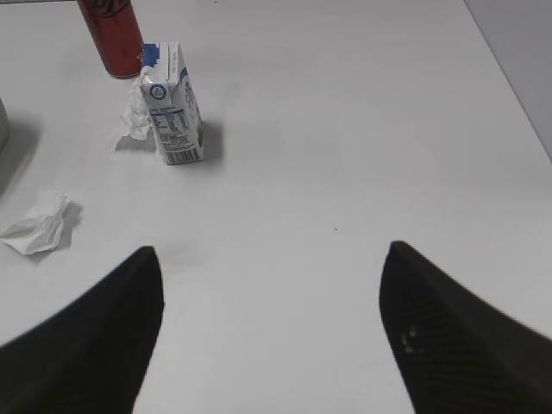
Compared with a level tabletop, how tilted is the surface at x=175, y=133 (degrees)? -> 88°
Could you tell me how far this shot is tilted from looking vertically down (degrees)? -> 35°
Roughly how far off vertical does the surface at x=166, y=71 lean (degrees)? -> 82°
